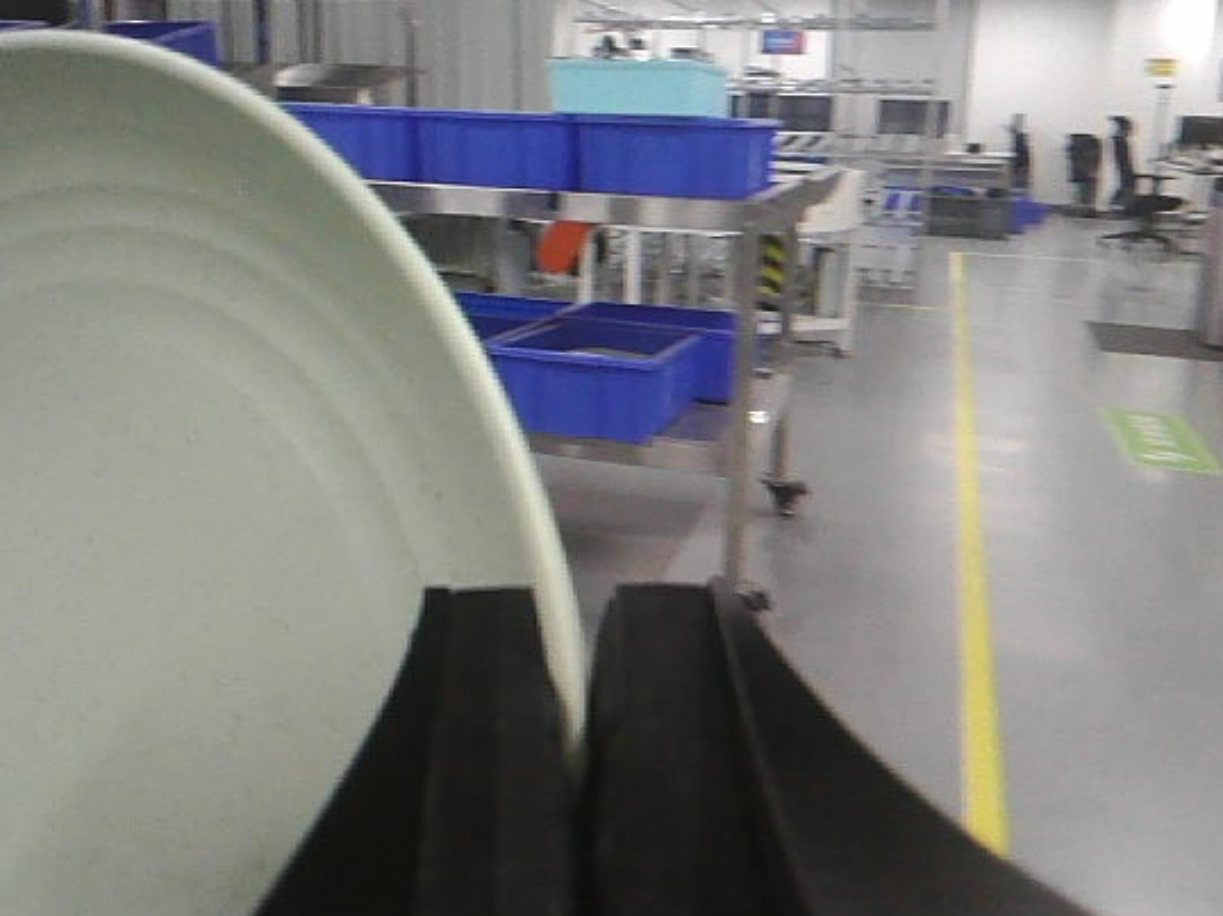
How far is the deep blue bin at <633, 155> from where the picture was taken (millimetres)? 2203 mm
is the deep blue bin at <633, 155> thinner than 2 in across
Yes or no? No
